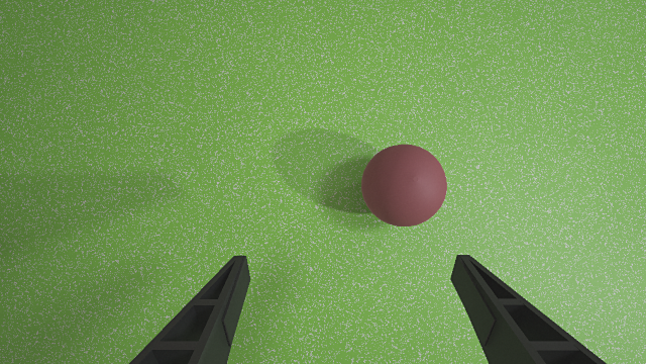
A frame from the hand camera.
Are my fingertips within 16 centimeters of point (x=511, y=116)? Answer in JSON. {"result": false}
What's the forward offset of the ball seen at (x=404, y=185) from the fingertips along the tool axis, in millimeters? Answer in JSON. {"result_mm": 60}
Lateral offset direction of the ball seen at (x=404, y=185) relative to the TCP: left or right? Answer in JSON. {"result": "right"}
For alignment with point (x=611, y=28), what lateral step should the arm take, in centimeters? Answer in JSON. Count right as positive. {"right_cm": 23.6}
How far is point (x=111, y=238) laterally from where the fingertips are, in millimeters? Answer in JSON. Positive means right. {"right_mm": -175}
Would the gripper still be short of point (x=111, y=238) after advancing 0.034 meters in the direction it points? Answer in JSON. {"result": true}
